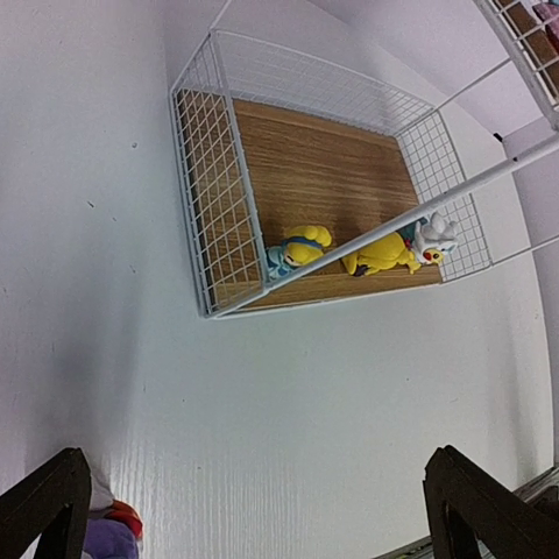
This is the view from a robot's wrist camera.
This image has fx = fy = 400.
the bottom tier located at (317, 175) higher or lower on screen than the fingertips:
higher
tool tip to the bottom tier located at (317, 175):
0.31 meters
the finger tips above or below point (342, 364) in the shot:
below
